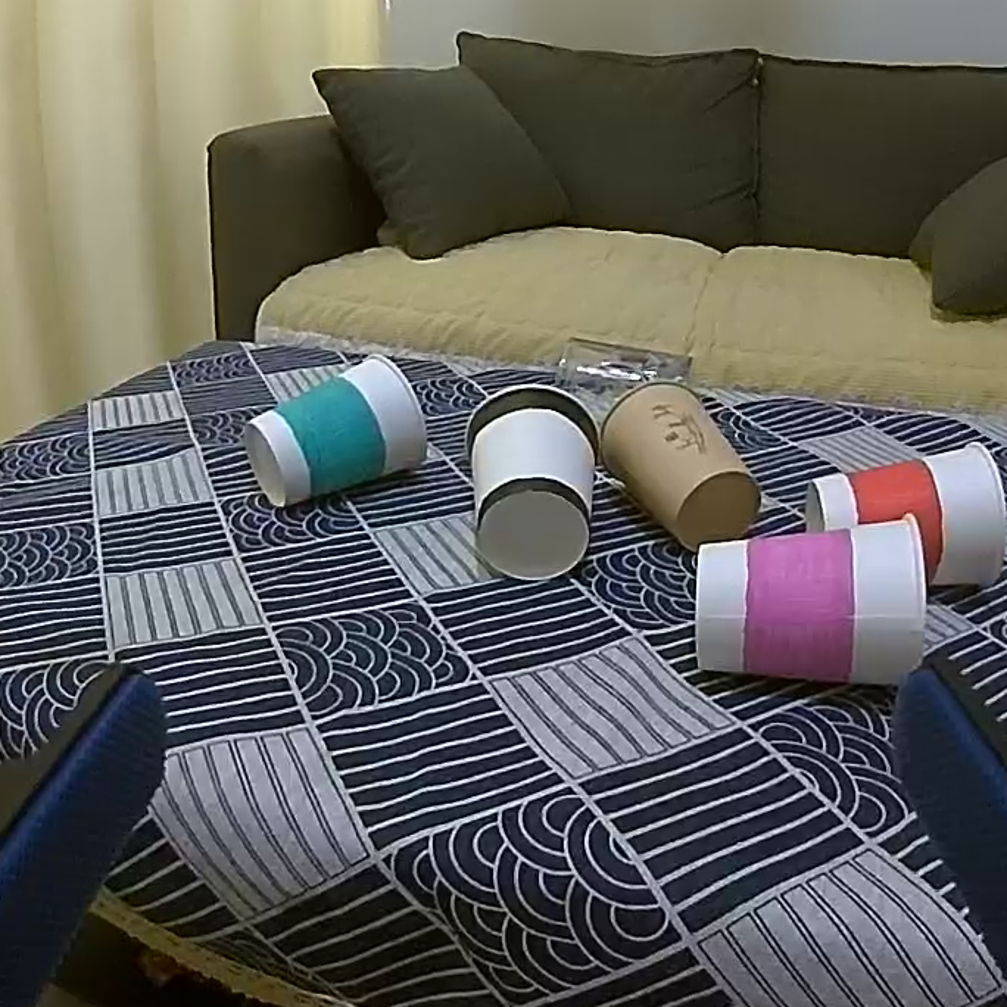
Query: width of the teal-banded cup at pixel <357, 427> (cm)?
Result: 6.2 cm.
